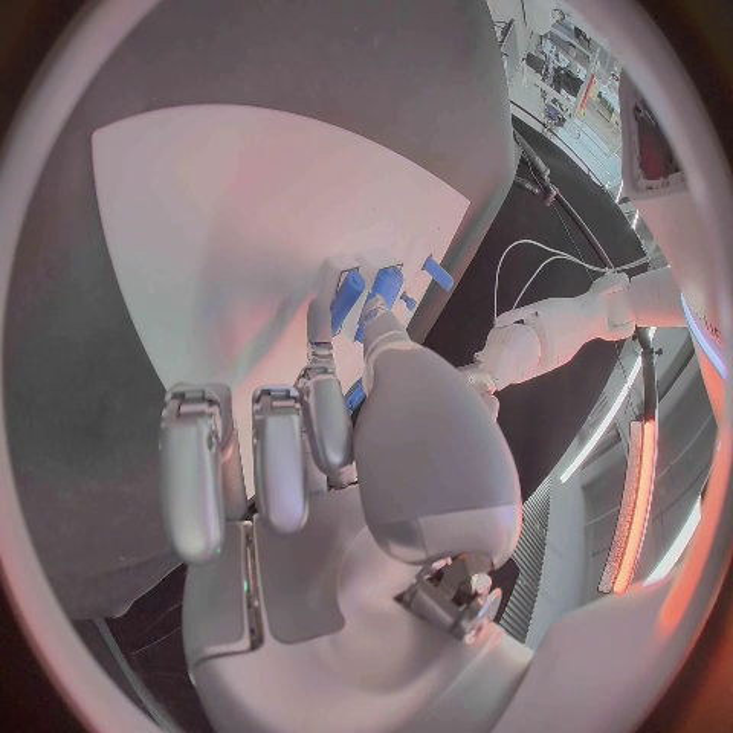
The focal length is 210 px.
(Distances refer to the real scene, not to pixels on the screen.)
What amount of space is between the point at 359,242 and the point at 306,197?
0.195 feet

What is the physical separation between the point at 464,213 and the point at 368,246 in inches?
9.58

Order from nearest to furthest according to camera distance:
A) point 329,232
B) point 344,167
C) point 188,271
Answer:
point 188,271
point 344,167
point 329,232

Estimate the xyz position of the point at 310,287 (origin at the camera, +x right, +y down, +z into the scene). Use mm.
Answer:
(-33, -42, 134)

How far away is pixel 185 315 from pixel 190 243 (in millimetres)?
28

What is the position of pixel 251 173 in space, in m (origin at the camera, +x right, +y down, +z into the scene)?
(-0.043, -0.062, 0.063)

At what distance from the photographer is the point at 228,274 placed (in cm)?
8.3

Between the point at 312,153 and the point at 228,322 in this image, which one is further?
the point at 228,322

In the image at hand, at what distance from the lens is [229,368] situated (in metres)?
0.119

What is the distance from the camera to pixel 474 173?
21.7 cm

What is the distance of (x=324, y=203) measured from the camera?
10.0cm

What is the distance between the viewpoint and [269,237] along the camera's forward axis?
3.50 inches

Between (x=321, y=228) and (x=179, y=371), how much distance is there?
0.337 ft

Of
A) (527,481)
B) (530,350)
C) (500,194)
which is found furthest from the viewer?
(527,481)

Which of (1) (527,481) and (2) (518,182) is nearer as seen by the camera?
(2) (518,182)

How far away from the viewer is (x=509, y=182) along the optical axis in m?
0.396

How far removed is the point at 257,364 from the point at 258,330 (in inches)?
1.00

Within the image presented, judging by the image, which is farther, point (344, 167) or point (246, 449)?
point (246, 449)

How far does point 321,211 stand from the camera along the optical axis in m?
0.102

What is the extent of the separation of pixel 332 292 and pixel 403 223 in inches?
3.58

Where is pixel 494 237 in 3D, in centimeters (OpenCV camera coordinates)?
(45.0, -34.4, 55.7)

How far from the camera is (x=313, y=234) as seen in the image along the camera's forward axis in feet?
0.356

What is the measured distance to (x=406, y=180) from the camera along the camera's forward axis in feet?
0.446
